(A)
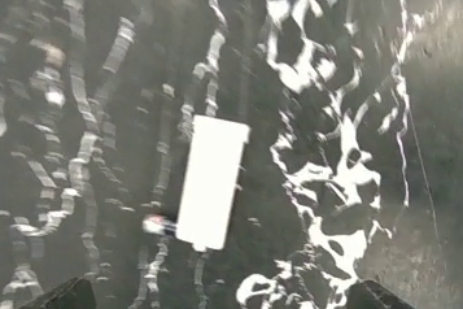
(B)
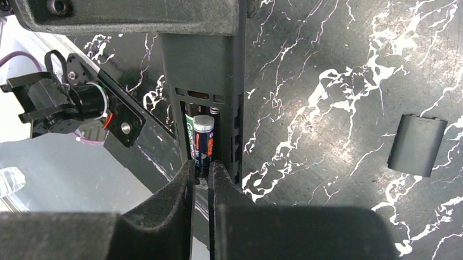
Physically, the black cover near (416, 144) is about 6.4 cm in length.
